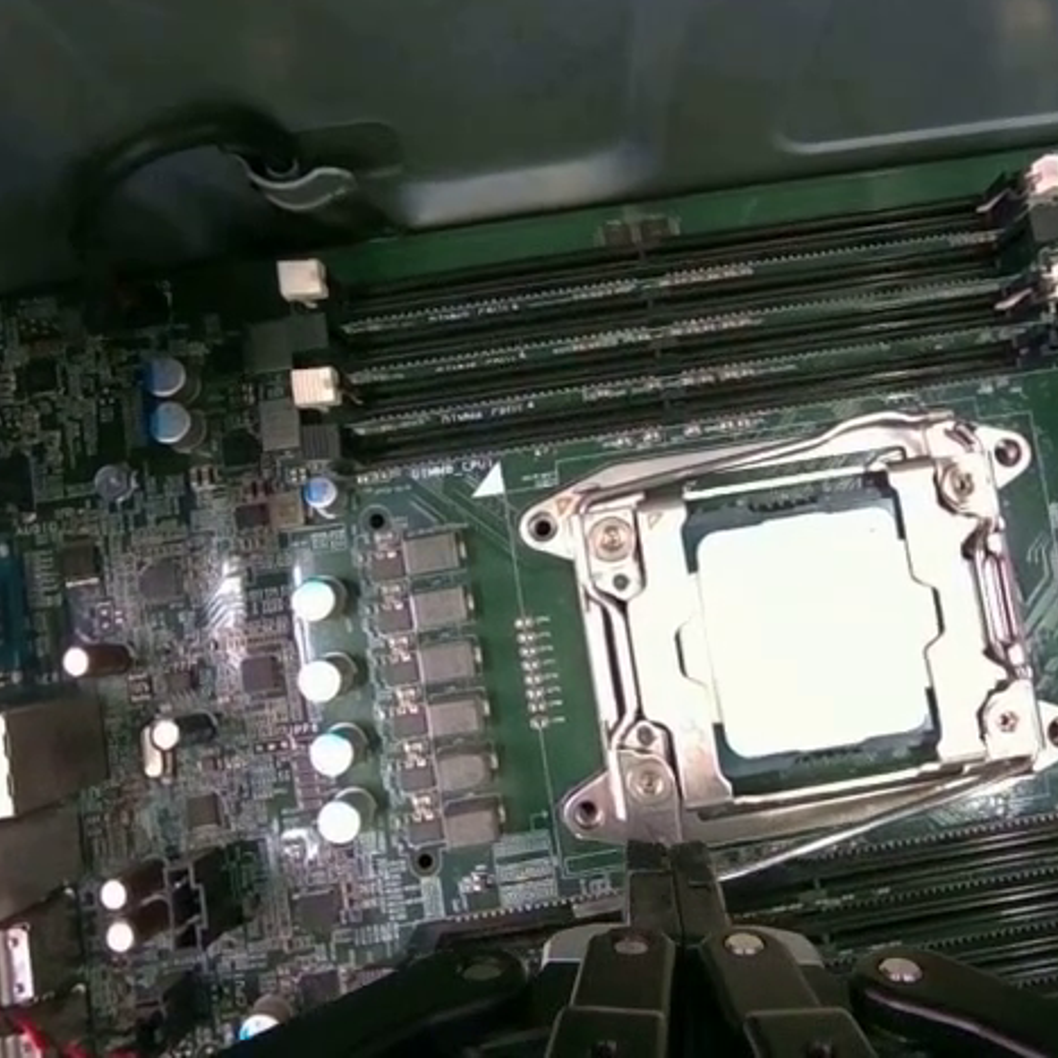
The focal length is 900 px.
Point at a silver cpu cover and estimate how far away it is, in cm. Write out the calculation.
Location: (800, 599)
Edges: (595, 672), (1016, 593)
Span in pixels = sqrt((1016 - 595)**2 + (672 - 593)**2) = 428 px
Real span ~ 8.3 cm
Depth = focal length * real span / span in pixels = 900 * 8.3 / 428 = 17.5 cm
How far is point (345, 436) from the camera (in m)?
0.162
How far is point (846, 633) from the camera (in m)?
0.169
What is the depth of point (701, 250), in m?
0.180
